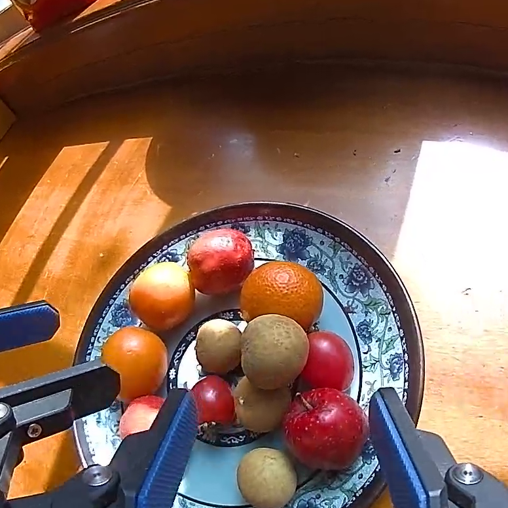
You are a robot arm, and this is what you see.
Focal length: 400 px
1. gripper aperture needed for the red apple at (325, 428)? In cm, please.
3.0
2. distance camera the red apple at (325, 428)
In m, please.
0.136
